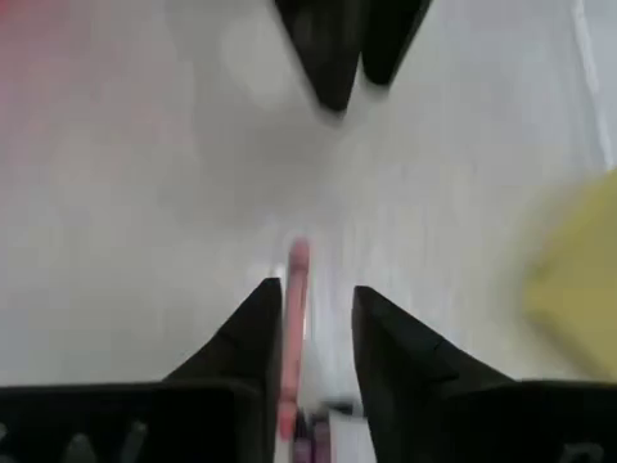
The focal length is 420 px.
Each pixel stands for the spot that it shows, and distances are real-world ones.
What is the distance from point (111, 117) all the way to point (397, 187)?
0.176 m

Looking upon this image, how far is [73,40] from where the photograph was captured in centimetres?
22.7

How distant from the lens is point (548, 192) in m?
0.302

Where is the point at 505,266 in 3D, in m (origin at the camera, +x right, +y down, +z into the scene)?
(0.126, 0.023, 0.279)

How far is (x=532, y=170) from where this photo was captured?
303mm

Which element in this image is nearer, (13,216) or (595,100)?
(13,216)

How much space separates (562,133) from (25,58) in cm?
35.4

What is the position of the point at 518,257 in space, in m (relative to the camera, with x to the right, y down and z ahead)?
(0.136, 0.017, 0.283)

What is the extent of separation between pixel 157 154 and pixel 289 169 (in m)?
0.077

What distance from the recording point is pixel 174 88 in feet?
0.789

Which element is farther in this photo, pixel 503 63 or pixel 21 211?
pixel 503 63

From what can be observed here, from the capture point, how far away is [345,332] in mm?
242

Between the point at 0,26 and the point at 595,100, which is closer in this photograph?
the point at 0,26

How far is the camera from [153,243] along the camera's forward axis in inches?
8.74

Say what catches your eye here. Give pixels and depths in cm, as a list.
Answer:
- pink crayon (295, 327): 23.2 cm

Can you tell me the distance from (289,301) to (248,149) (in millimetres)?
93

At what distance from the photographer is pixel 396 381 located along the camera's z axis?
7.8cm

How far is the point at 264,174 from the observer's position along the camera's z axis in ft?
0.818
